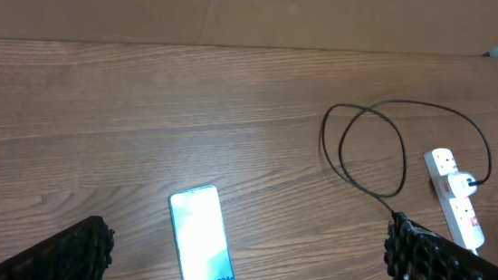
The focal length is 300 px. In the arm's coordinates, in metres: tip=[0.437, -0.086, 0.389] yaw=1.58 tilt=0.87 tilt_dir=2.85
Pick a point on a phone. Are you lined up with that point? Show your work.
Phone: at (207, 272)
Where the gripper would land if lowered vertically: (164, 235)
Offset right in the image ~ 0.067 m
Offset up in the image ~ -0.051 m
Image right, in the arm's axes = (cos(yaw), sin(yaw)) = (cos(1.58), sin(1.58)) = (-0.009, 1.000)
Image up, in the arm's axes = (-sin(yaw), cos(yaw)) = (-1.000, -0.009)
Move = offset right * image right + offset up * image up = 0.067 * (-0.009, 1.000) + (-0.051) * (-1.000, -0.009) = (0.050, 0.067) m
Goal = tip + move = (0.437, -0.086) + (0.050, 0.067) = (0.487, -0.019) m
Length of the move = sqrt(0.050**2 + 0.067**2) = 0.084 m
Lined up (within 0.02 m)? 0.084 >= 0.02, so no
